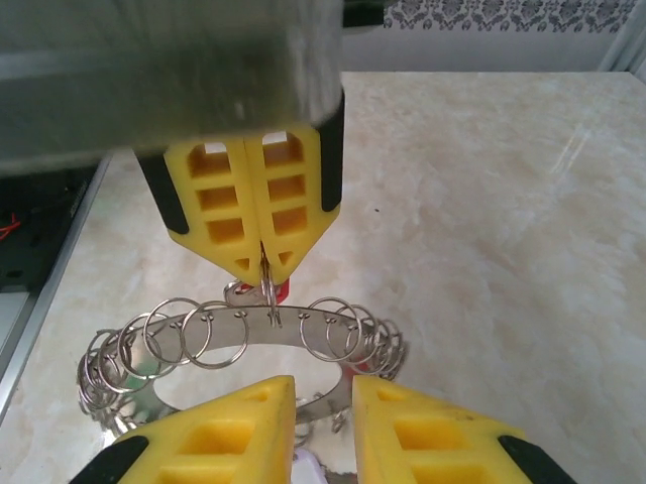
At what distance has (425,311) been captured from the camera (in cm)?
30.3

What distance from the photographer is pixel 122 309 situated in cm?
29.1

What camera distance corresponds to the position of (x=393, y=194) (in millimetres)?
389

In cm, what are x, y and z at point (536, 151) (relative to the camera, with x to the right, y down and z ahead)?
(24.2, -10.7, 44.8)

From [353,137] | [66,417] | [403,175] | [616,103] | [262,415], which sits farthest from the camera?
[616,103]

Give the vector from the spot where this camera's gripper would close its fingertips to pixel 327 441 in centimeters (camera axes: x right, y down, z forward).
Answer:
(0.2, 8.3, 14.6)

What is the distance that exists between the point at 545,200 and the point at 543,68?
373 millimetres

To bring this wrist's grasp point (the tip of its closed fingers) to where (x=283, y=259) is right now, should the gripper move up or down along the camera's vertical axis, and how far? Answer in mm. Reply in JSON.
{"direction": "up", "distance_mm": 31}

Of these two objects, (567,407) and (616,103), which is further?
(616,103)

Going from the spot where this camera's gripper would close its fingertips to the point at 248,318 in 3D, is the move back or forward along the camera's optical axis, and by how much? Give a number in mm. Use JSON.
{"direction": "forward", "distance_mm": 44}

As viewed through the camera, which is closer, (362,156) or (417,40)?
(362,156)

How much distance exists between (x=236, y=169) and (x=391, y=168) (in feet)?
1.088

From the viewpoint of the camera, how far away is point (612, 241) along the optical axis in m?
0.361

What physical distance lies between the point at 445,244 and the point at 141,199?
0.280m

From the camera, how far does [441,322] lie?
29.7cm

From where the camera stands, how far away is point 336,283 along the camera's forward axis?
315 mm

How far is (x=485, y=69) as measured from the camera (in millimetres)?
631

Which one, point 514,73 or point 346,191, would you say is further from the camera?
point 514,73

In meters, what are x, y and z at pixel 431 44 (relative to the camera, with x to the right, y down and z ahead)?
(0.164, -0.306, 0.598)

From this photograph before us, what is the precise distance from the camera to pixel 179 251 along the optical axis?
1.079 feet

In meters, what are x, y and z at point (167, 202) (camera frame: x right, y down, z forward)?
(-0.041, -0.012, 0.105)

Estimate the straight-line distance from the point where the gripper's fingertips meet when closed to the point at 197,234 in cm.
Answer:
5.7

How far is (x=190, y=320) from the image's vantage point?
134 millimetres

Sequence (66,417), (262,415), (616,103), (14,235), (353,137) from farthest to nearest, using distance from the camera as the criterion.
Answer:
(616,103) → (353,137) → (14,235) → (66,417) → (262,415)

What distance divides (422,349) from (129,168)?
0.324 meters

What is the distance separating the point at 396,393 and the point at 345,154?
370 millimetres

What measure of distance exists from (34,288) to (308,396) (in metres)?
0.224
